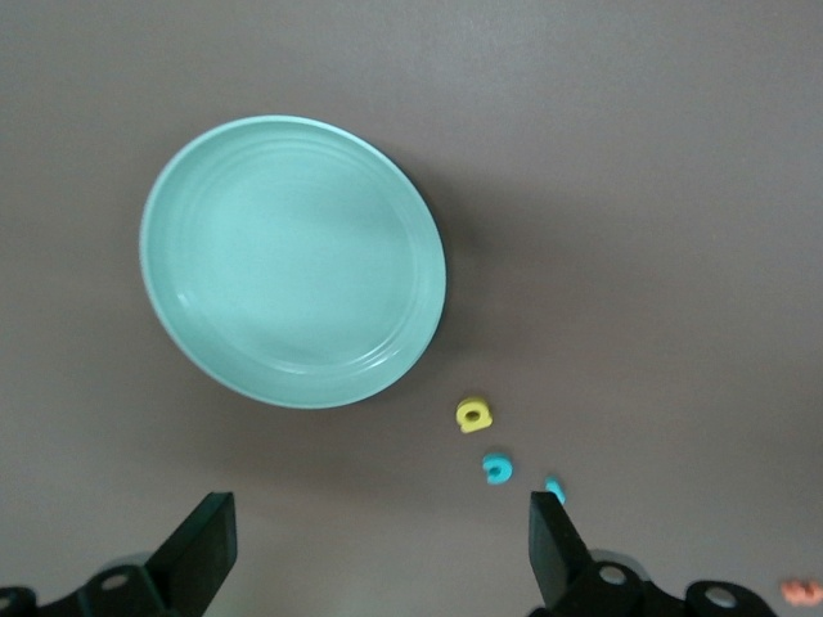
the green plate @ (x=292, y=262) along-axis offset from the jaw tips (centimetres) = 19
claw alignment to the green plate @ (x=292, y=262) (centimetres) = 7 left, 8 up
